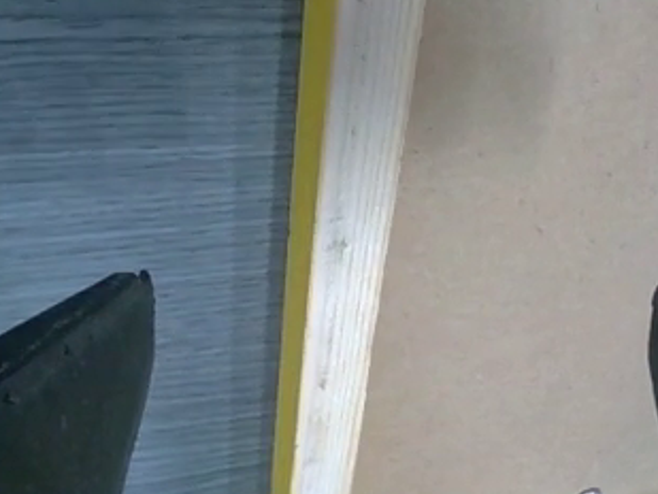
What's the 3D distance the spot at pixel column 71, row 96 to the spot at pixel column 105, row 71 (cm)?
0.8 centimeters
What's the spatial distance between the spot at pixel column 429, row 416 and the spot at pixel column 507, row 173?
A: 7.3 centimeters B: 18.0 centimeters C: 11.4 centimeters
A
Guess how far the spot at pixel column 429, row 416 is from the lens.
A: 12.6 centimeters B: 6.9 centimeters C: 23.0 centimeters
C
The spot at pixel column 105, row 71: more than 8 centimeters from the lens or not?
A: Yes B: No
A
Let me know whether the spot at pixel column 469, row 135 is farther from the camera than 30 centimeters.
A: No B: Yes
A
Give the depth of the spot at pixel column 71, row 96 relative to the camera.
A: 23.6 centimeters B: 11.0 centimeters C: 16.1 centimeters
C
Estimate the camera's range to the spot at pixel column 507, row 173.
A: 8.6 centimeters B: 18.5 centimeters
B
